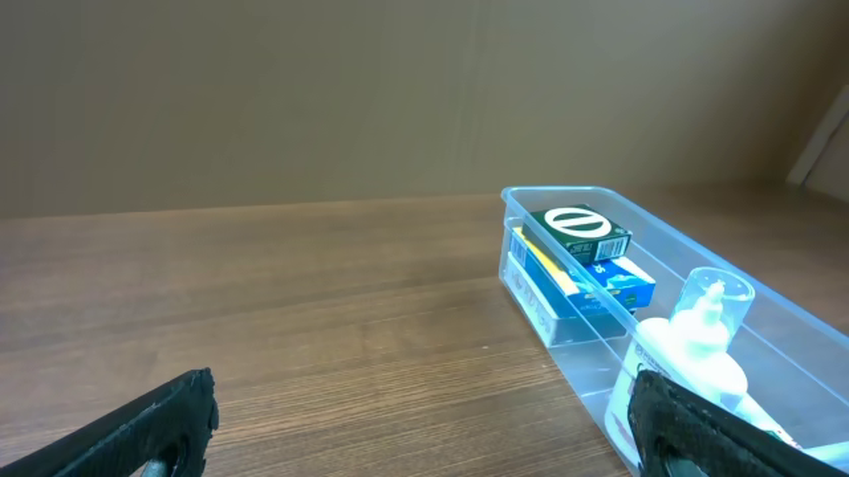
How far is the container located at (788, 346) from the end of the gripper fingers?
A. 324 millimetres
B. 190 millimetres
A
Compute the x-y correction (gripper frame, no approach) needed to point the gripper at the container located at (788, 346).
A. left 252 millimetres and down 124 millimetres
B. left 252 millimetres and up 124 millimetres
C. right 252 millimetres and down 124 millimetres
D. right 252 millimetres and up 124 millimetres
C
